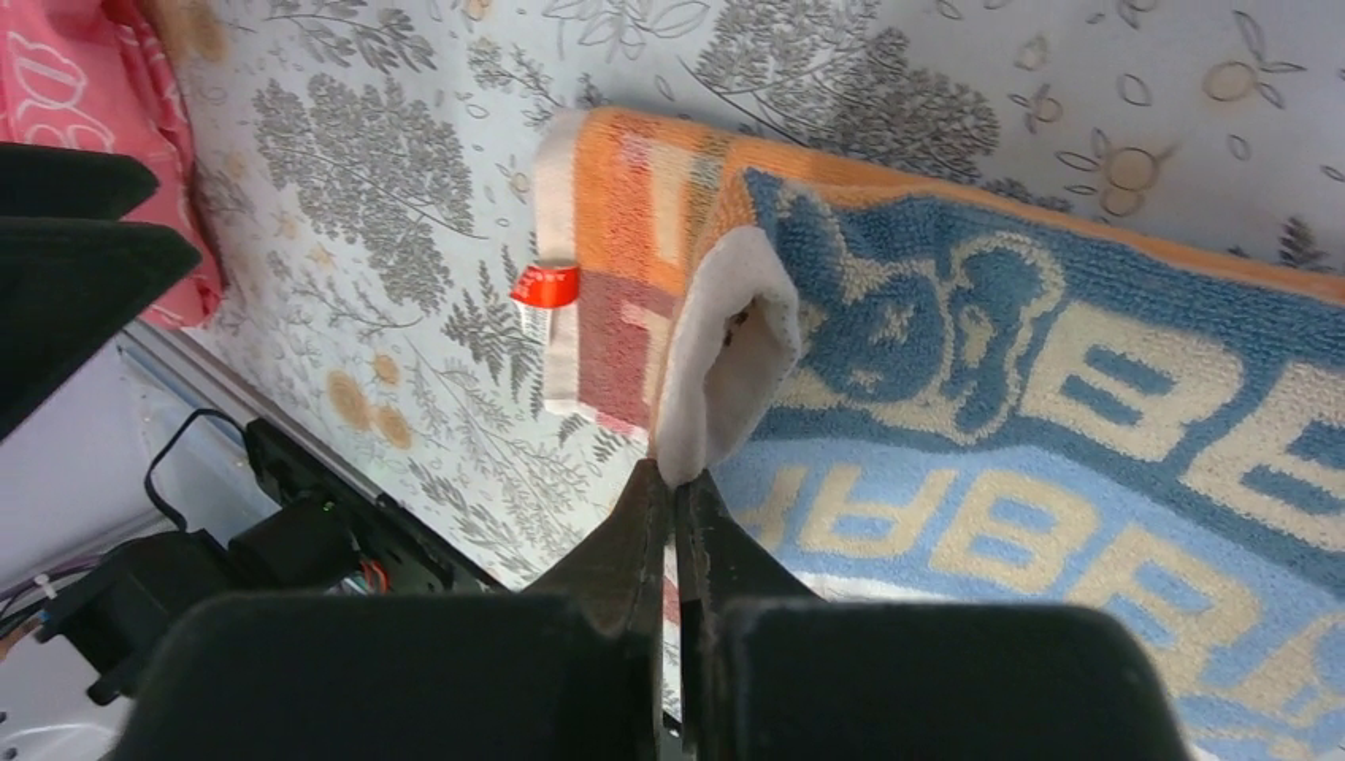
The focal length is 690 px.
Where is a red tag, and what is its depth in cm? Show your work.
Pixel: (547, 284)
Edges: (514, 286), (578, 286)
Span in the image = 578 − 514 = 64 px
Actual span ≈ 2.5 cm
Depth = focal length × actual span / span in the image = 690 × 2.5 / 64 = 27.0 cm
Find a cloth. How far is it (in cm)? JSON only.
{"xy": [91, 99], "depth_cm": 33.4}
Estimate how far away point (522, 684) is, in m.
0.031
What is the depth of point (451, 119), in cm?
27.6
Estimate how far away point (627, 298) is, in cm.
25.4
